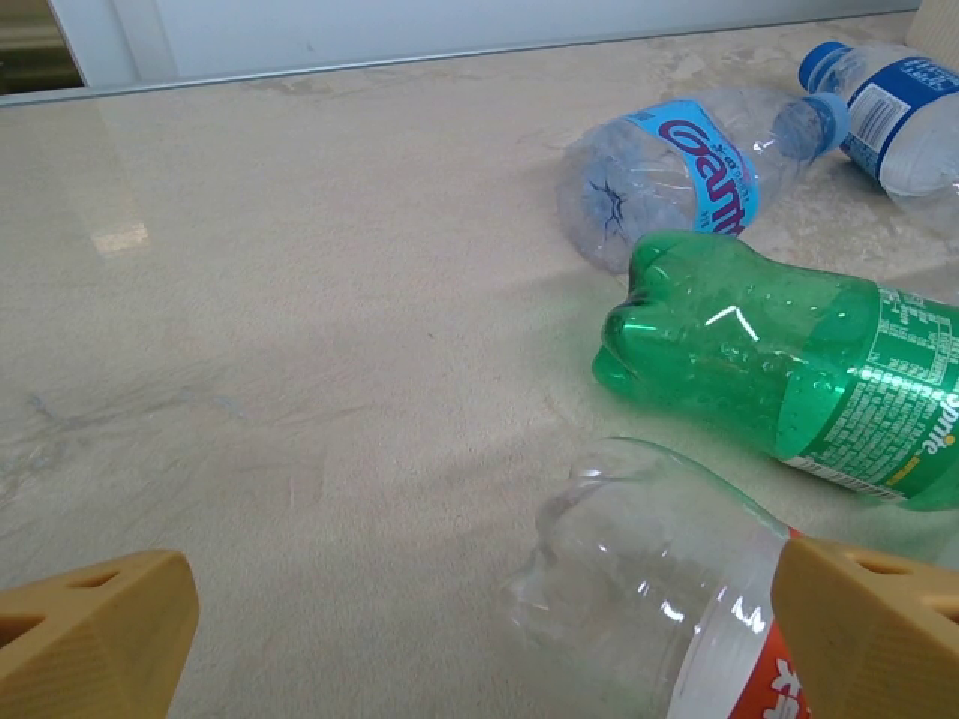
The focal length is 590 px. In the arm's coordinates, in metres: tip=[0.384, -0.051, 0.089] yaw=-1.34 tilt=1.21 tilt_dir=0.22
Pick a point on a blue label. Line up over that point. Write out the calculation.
Blue label: at (721, 165)
Spot straight below the gripper: (464, 688)
Gap right in the image ~ 0.100 m
Gap up in the image ~ 0.181 m
Image right, in the arm's axes = (cos(yaw), sin(yaw)) = (cos(-1.34), sin(-1.34)) = (0.229, -0.973)
Image up, in the arm's axes = (-sin(yaw), cos(yaw)) = (0.973, 0.229)
Move = gap right * image right + gap up * image up = 0.100 * (0.229, -0.973) + 0.181 * (0.973, 0.229) = (0.199, -0.056) m
New position = tip + move = (0.384, -0.051) + (0.199, -0.056) = (0.583, -0.107) m
Distance to move = sqrt(0.199**2 + (-0.056)**2) = 0.207 m
Lined up before moving (within 0.02 m)? 0.207 >= 0.02, so no
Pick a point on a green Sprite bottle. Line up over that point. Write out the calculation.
Green Sprite bottle: at (779, 375)
Spot straight below the gripper: (464, 688)
Gap right in the image ~ 0.086 m
Gap up in the image ~ 0.070 m
Image right, in the arm's axes = (cos(yaw), sin(yaw)) = (cos(-1.34), sin(-1.34)) = (0.229, -0.973)
Image up, in the arm's axes = (-sin(yaw), cos(yaw)) = (0.973, 0.229)
Move = gap right * image right + gap up * image up = 0.086 * (0.229, -0.973) + 0.070 * (0.973, 0.229) = (0.088, -0.068) m
New position = tip + move = (0.384, -0.051) + (0.088, -0.068) = (0.472, -0.119) m
Distance to move = sqrt(0.088**2 + (-0.068)**2) = 0.111 m
Lined up before moving (within 0.02 m)? 0.111 >= 0.02, so no
